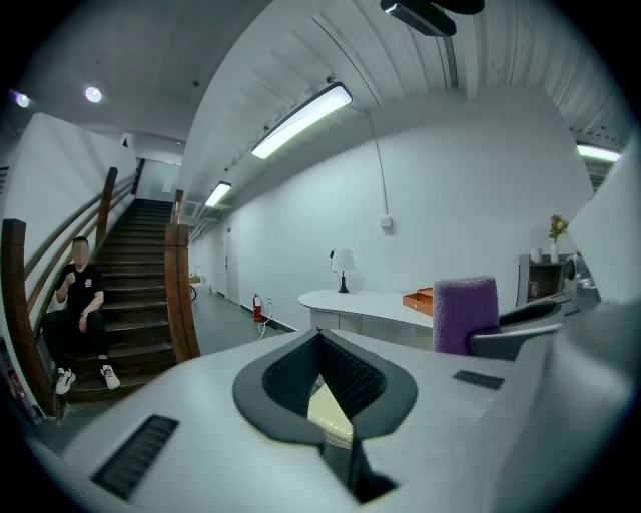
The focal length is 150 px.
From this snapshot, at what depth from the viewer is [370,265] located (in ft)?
4.227

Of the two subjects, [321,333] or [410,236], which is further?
[410,236]

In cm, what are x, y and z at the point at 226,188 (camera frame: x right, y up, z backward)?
(-151.5, 111.6, -214.3)

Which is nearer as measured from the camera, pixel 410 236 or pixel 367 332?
pixel 410 236

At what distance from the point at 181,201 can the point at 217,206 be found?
3.088 ft

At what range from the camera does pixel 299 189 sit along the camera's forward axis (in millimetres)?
1832

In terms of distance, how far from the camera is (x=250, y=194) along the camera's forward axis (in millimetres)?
2674

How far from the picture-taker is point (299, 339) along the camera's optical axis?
94 mm

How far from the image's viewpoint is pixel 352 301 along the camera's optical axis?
1009mm

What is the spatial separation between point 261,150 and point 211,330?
2.498m

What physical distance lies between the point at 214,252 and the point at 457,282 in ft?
17.108

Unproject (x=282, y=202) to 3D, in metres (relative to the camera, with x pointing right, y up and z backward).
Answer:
(-0.514, 0.763, -2.046)

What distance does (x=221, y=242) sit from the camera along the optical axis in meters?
3.676

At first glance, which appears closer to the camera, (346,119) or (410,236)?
(410,236)

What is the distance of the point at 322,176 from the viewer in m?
1.616

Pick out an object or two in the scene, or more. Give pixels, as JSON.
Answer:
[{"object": "person", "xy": [78, 301]}]

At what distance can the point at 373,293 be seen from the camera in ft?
3.903

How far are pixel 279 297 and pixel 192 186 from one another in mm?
2874
